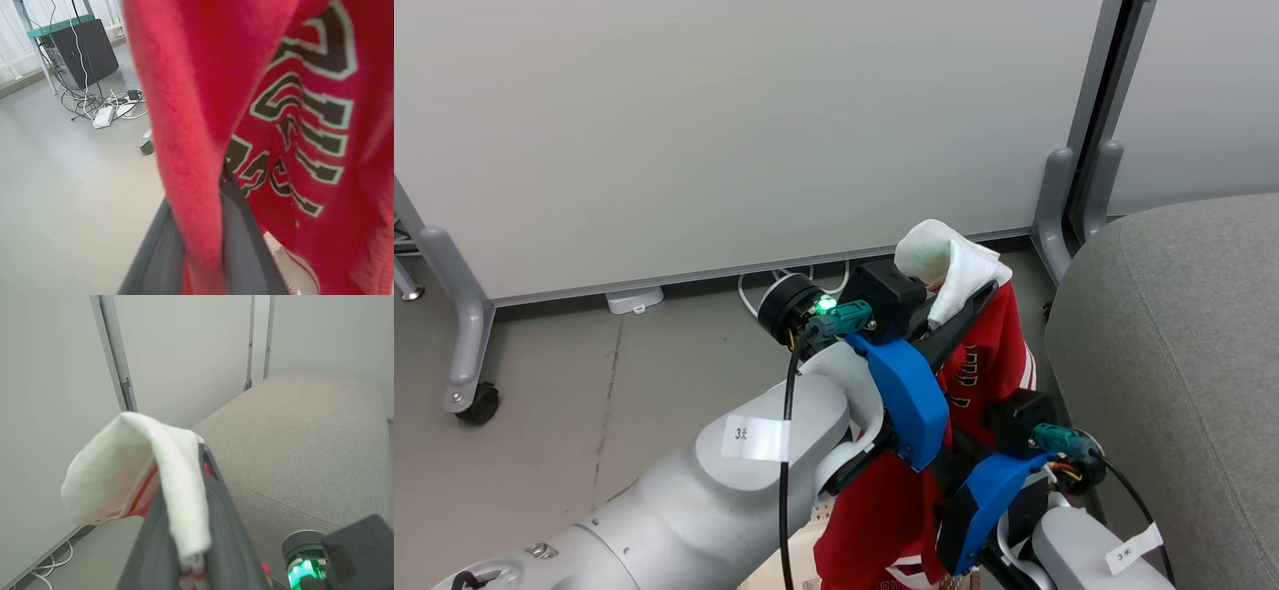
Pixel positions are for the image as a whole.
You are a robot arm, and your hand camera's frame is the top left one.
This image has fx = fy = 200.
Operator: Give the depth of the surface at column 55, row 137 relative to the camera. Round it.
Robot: 1.2 metres.
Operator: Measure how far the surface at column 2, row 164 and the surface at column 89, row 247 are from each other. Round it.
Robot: 0.9 metres.
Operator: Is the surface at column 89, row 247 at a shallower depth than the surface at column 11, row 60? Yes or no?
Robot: Yes.
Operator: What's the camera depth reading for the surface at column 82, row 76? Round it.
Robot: 1.7 metres.
